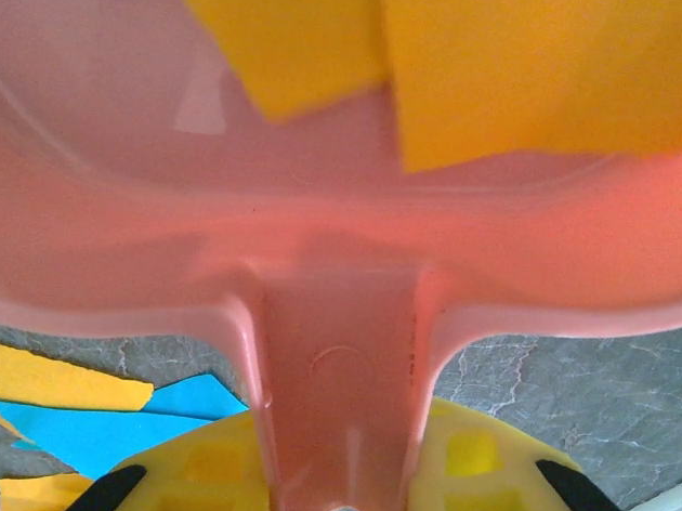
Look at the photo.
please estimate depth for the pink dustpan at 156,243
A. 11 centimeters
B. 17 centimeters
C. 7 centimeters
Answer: C
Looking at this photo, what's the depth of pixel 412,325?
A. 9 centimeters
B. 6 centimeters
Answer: B
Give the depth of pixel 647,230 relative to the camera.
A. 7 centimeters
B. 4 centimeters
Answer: A
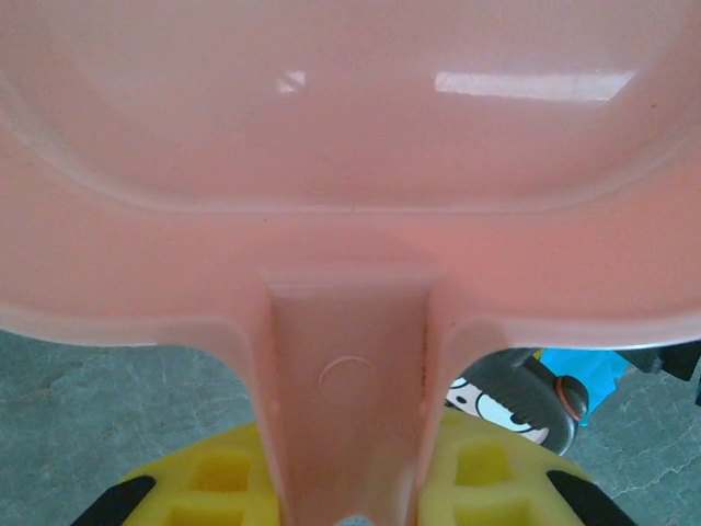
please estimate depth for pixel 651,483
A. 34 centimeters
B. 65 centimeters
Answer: A
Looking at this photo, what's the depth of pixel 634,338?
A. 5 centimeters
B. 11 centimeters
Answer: A
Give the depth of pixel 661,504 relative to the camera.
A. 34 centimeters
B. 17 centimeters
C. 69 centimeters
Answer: A
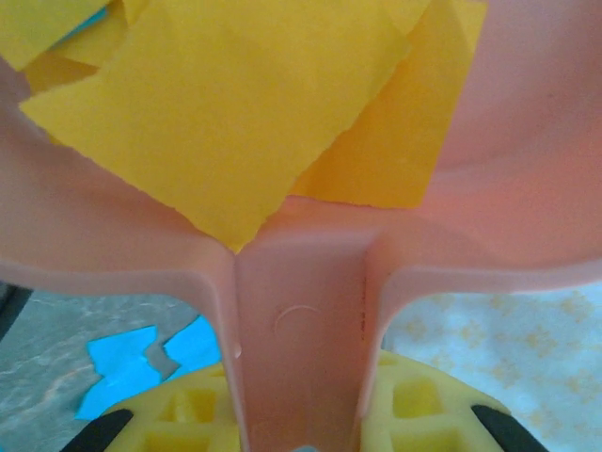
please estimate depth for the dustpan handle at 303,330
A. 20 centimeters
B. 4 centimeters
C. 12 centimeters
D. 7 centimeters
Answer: D
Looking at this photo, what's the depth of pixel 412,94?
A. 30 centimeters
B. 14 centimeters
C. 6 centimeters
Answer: C
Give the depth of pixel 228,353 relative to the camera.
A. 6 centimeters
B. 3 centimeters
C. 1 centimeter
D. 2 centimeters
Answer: A
